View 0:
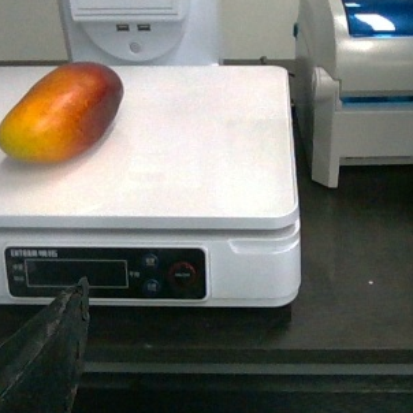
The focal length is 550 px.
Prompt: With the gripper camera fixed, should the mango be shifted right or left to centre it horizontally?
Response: Right

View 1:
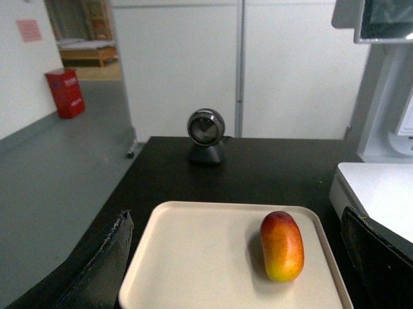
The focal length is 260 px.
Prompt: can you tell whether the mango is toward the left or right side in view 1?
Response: Right

